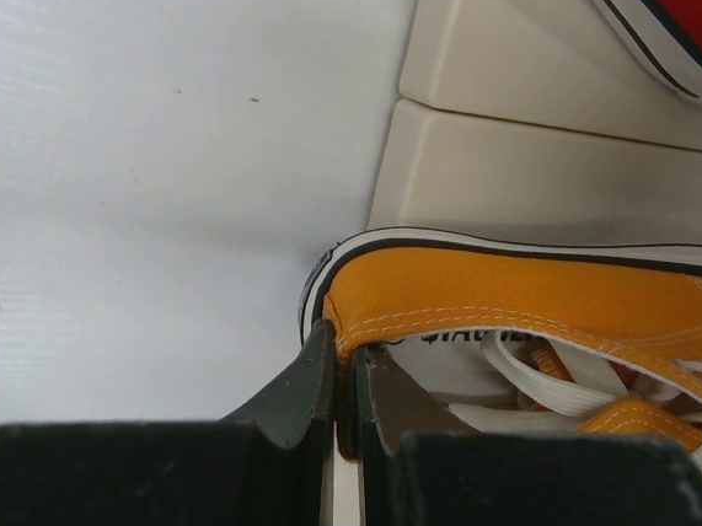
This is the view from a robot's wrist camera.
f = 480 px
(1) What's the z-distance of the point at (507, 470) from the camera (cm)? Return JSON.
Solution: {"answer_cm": 3.2}
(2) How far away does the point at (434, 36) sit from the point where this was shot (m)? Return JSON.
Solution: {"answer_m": 0.157}
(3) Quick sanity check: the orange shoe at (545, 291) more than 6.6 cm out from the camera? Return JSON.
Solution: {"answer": true}
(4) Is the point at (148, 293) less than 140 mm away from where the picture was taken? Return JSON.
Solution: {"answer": false}
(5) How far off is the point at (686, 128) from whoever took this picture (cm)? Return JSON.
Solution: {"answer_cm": 21.5}
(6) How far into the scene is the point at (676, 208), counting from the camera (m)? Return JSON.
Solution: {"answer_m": 0.241}
